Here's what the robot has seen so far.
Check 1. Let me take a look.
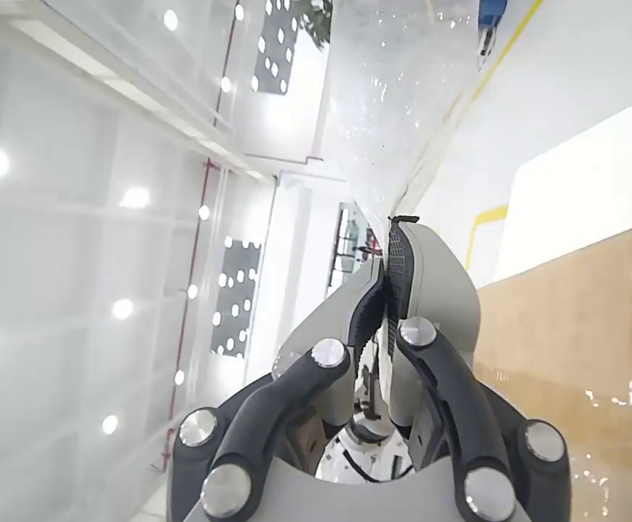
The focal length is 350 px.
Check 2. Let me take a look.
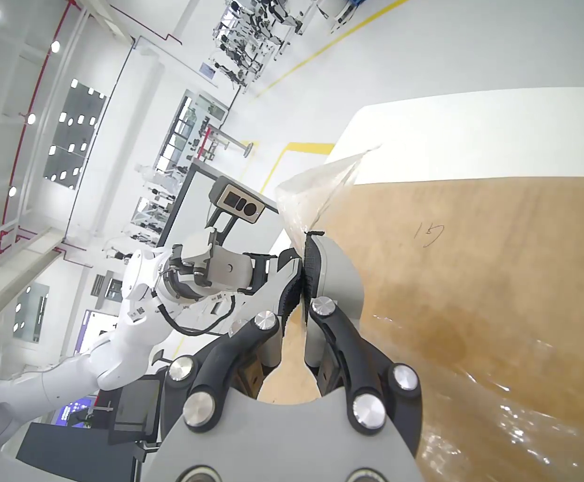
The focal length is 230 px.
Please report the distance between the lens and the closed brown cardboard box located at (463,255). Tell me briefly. 0.13 metres.
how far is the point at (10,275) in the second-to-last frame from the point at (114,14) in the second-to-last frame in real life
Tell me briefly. Looks like 2.76 metres.
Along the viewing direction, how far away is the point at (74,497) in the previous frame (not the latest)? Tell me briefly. Looks like 4.27 metres.
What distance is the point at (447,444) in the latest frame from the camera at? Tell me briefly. 0.10 metres from the camera.
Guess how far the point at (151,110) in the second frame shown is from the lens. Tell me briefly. About 4.30 metres from the camera.
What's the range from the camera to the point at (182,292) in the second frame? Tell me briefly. Approximately 0.26 metres.
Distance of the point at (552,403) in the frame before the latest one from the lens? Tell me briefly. About 0.19 metres from the camera.
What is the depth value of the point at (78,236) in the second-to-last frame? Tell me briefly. About 4.06 metres from the camera.
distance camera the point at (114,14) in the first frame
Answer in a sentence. I'd estimate 3.73 metres.
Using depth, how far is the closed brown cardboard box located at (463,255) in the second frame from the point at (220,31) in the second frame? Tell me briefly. Just about 5.49 metres.
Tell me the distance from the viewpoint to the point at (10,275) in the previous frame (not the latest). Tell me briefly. 3.51 metres, roughly.
